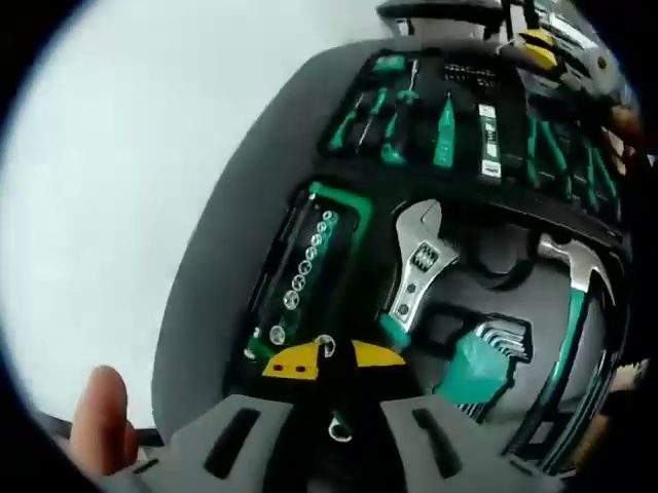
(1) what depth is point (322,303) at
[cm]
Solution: 17.0 centimeters
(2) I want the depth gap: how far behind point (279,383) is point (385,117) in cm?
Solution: 14.3 centimeters
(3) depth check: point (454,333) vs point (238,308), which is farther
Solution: point (238,308)
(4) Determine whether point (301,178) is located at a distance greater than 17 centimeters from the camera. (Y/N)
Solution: Y
